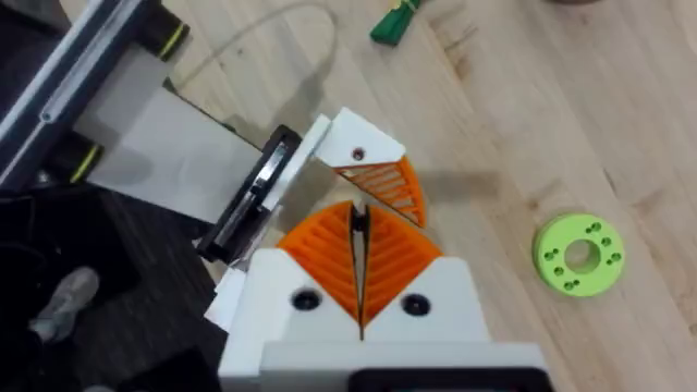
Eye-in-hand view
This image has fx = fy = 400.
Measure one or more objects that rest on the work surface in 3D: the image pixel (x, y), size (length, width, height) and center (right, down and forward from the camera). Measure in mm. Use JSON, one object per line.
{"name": "lime green round disc", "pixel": [601, 269], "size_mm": [91, 88, 22], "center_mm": [246, 62, 430]}

